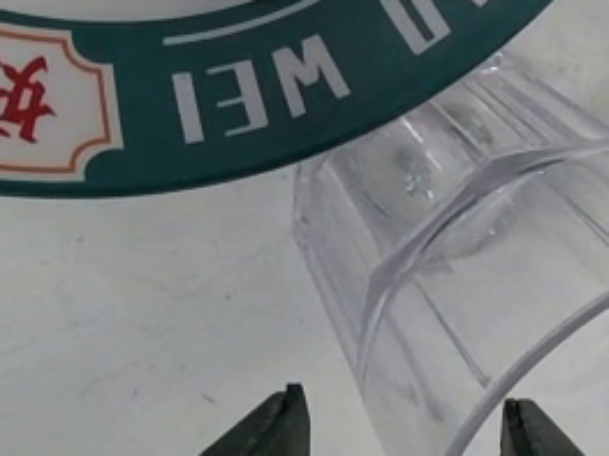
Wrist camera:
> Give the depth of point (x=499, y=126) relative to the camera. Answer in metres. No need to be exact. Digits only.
0.17
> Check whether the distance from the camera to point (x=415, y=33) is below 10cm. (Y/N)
N.
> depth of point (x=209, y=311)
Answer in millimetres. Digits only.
220
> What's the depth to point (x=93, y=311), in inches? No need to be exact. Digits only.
8
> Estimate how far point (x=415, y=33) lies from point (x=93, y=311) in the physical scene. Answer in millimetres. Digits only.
94
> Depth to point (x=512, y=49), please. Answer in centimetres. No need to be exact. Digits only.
21
